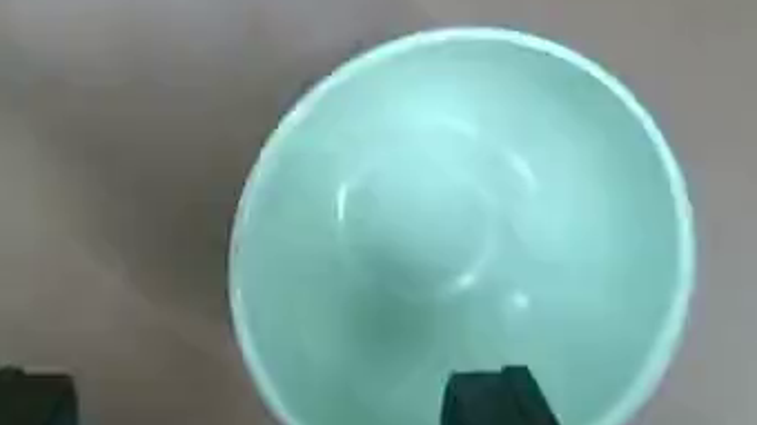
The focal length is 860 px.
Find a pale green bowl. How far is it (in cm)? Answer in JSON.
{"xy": [464, 205], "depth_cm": 27.0}
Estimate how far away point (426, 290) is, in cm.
26.7
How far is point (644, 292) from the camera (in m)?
0.236
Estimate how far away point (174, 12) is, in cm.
25.6
